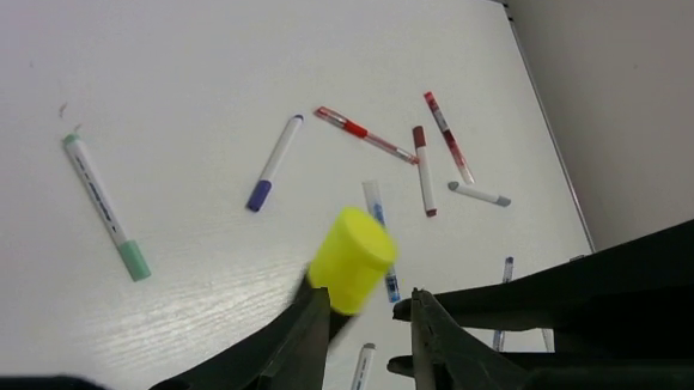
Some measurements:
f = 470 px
Would the fingertips go beyond being level with the red pen @ (x=326, y=114) if the gripper moved 700 millimeters the way it points?
A: No B: Yes
Answer: B
which way from the red pen @ (x=326, y=114) are the jaws in the image, right or left?
A: right B: left
Answer: A
Direction to move the blue pen @ (x=261, y=192) so it's aligned with the gripper (right/left, image frame)?
A: left B: right
Answer: B
Would a 400 millimeters forward shift leave the gripper's fingertips short of the blue pen @ (x=261, y=192)?
A: Yes B: No
Answer: B
I need the image direction: is the red pen @ (x=326, y=114) up or down from the blue pen @ (x=261, y=192) in this shot?
A: down B: up
Answer: B
